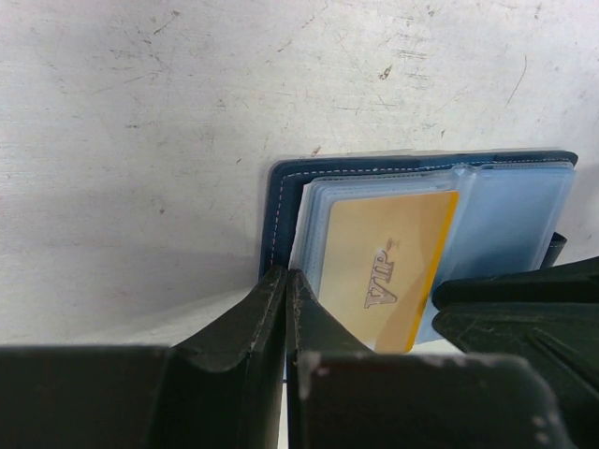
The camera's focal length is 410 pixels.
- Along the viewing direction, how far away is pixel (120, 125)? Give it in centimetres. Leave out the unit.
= 10.5
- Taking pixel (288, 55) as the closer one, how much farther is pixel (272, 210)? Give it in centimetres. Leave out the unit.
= 2.2
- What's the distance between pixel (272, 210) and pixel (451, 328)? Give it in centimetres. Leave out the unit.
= 9.3
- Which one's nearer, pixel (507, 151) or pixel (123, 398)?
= pixel (123, 398)
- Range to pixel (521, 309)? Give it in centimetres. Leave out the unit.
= 16.0
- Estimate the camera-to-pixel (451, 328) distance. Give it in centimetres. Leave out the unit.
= 16.9
